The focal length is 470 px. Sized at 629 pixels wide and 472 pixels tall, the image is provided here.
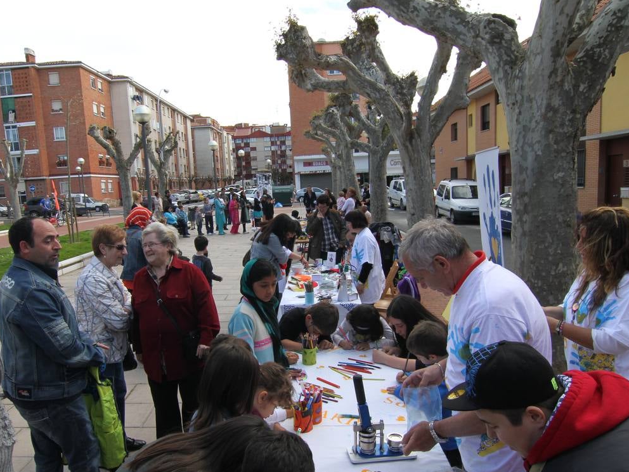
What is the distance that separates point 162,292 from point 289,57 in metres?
8.92

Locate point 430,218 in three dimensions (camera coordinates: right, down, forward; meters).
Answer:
(0.59, -0.09, 2.46)

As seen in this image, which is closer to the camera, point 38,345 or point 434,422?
point 434,422

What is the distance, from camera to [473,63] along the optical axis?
31.4 feet

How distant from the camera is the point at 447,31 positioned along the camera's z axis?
5365 millimetres

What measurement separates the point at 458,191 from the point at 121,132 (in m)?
47.0

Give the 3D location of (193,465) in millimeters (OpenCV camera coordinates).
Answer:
(-387, 733, 1470)

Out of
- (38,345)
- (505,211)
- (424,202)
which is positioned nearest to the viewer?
(38,345)

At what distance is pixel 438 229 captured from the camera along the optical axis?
87.0 inches

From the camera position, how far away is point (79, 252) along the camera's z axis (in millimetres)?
13983

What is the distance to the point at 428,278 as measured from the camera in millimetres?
2261

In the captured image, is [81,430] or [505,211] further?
[505,211]

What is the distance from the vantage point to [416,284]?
5.01 meters

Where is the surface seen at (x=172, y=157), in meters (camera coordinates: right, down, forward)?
(-21.94, -12.10, 71.90)

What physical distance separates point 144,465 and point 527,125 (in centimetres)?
409

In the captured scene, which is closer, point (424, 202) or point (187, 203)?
point (424, 202)

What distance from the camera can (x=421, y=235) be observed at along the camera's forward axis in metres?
2.20

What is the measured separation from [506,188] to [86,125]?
43103 millimetres

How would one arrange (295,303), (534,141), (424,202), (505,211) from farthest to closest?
1. (505,211)
2. (424,202)
3. (295,303)
4. (534,141)

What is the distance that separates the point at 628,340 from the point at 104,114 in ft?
194

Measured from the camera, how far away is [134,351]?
3.82 metres

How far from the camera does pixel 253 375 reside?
2.17m

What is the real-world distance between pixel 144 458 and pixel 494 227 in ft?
9.30
